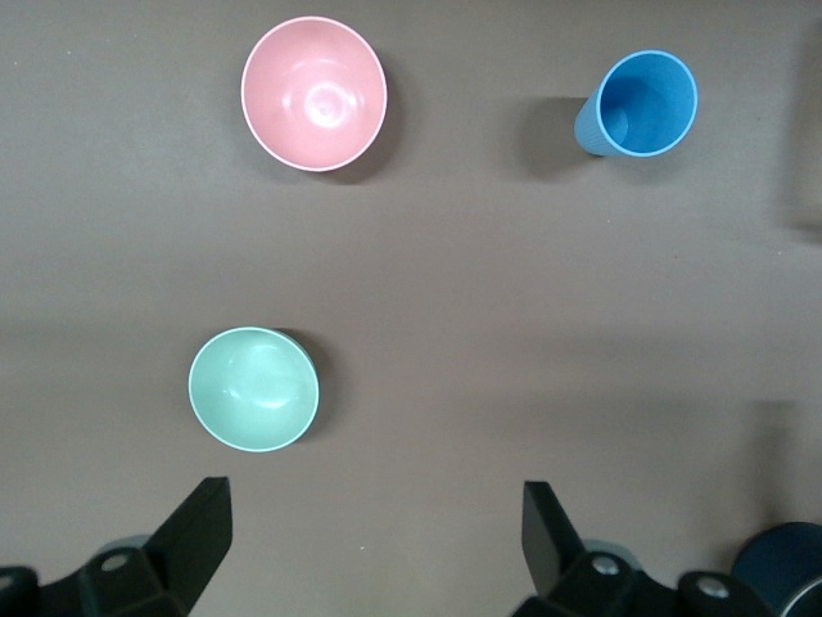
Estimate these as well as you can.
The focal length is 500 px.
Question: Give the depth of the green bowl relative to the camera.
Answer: 565 millimeters.

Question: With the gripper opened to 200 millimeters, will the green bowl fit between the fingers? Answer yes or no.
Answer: Yes.

